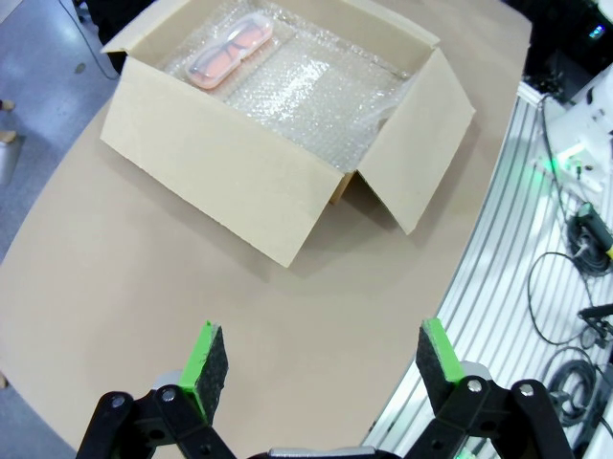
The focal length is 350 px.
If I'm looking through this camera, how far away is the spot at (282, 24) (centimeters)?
51.8cm or so.

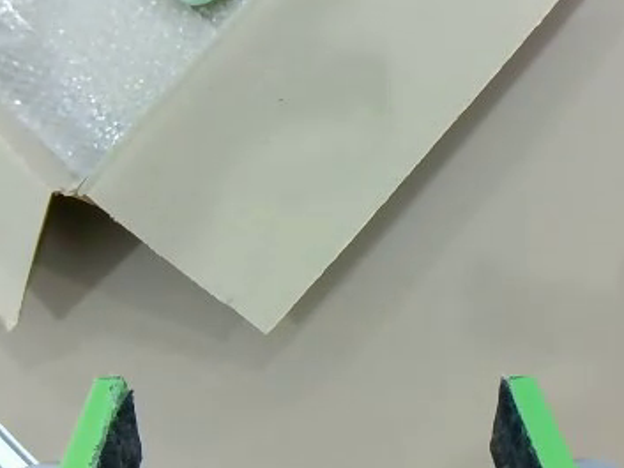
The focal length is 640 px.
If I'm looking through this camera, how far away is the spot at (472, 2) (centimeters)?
33.9cm or so.

